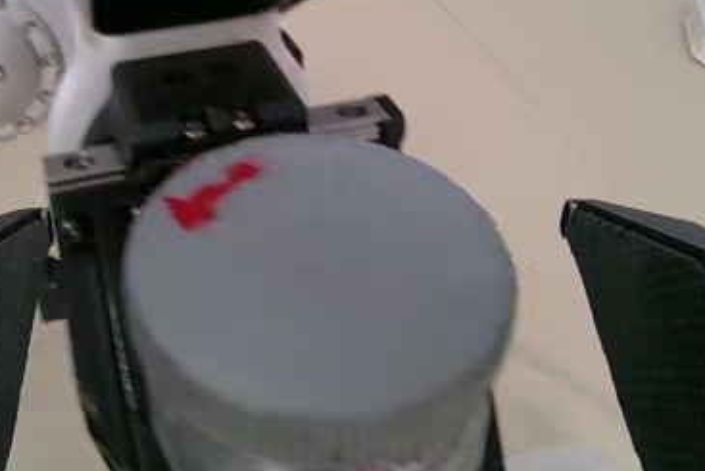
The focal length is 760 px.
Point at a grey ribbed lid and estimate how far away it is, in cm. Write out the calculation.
Pixel: (325, 314)
Endpoints: (127, 297), (513, 297)
Size in the image = 513 − 127 = 386 px
Physical size ≈ 4.4 cm
Distance = focal length × physical size / size in the image = 760 × 4.4 / 386 = 8.7 cm
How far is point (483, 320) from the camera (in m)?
0.083
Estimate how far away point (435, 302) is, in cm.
8.4
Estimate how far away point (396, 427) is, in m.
0.076
